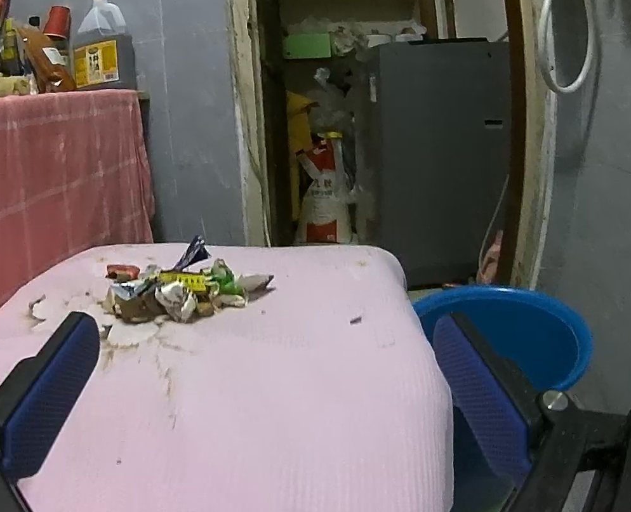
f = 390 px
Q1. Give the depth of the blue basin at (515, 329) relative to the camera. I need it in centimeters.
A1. The depth is 54.0 cm.

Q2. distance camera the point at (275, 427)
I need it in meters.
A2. Somewhere near 0.237 m.

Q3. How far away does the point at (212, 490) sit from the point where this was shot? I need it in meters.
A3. About 0.188 m from the camera.

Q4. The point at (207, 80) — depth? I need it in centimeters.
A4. 76.9 cm.

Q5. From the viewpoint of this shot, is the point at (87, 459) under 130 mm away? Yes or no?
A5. No

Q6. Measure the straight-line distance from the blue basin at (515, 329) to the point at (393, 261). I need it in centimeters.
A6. About 24.0 cm apart.

